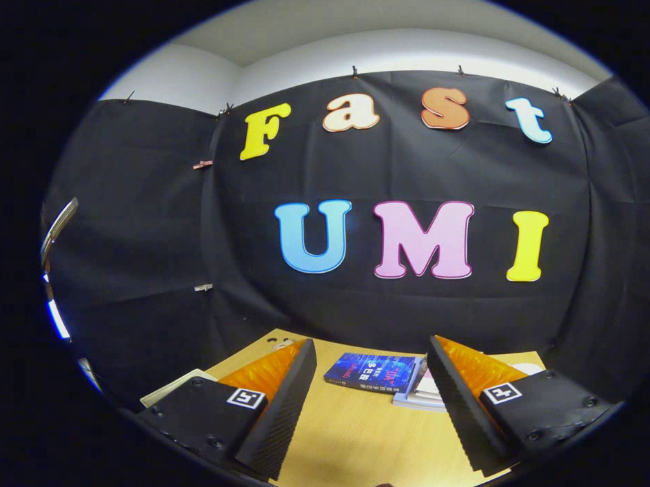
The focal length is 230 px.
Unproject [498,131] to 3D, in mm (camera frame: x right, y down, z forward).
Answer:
(617, -515, 569)

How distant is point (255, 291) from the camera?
1.11m

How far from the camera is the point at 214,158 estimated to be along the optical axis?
122.2cm

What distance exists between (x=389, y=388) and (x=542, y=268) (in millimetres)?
716

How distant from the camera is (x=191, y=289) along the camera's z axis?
1.03 m

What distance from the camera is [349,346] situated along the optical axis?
78.7 centimetres

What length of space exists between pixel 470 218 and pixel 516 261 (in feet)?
0.84

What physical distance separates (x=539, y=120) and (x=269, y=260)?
4.655ft

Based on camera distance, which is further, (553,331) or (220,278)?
(220,278)

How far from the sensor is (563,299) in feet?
1.58

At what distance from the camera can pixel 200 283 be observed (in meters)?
1.09

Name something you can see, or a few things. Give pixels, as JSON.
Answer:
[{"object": "wooden table", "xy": [353, 436]}]

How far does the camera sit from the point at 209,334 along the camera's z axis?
1040 mm

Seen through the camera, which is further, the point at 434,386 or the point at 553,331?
the point at 553,331

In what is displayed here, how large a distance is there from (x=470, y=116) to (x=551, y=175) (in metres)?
0.42

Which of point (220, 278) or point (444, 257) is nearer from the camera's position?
point (444, 257)

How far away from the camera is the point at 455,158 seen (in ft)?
2.17

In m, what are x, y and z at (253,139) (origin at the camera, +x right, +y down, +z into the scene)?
(-0.418, -0.636, 1.069)
